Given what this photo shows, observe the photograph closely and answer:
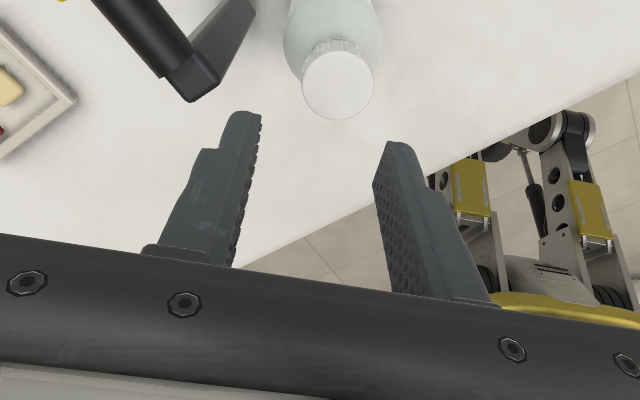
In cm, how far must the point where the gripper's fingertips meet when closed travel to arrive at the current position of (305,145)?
26.3

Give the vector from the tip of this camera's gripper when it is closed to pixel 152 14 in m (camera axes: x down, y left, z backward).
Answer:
(-0.065, 0.074, -0.033)

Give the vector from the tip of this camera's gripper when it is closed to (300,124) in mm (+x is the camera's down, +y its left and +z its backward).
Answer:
(-55, 19, -247)

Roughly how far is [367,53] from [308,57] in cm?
4.4

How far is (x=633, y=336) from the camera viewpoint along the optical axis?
7.4 centimetres

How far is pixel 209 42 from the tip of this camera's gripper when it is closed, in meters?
0.112

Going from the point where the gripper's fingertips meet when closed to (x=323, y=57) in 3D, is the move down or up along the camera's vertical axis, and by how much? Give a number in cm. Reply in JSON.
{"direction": "up", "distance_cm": 4.5}

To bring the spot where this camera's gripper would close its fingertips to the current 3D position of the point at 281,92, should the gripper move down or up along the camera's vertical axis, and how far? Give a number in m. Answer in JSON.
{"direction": "up", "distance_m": 0.081}

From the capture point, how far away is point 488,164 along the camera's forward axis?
1463 millimetres

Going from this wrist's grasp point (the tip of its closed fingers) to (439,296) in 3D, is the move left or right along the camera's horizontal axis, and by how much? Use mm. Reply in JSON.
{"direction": "right", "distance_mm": 26}

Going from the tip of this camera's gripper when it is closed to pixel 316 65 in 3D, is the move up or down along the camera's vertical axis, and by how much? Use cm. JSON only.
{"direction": "up", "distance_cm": 4.2}

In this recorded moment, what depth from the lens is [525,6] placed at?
1.112ft

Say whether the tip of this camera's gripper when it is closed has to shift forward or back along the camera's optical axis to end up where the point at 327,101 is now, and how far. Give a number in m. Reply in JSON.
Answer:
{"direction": "forward", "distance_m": 0.044}

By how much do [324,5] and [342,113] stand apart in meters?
0.069

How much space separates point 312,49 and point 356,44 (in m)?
0.021

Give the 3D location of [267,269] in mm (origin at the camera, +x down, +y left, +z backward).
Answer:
(294, 222, -1759)

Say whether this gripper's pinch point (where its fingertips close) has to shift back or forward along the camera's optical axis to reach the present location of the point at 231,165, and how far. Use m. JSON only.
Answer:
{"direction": "back", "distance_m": 0.040}

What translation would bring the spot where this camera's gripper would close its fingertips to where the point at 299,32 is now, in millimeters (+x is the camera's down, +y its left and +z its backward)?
(-74, 11, -76)

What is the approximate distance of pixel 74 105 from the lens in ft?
1.266

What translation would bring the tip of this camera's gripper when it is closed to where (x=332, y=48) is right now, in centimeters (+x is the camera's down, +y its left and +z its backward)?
(-5.0, -0.6, -3.5)
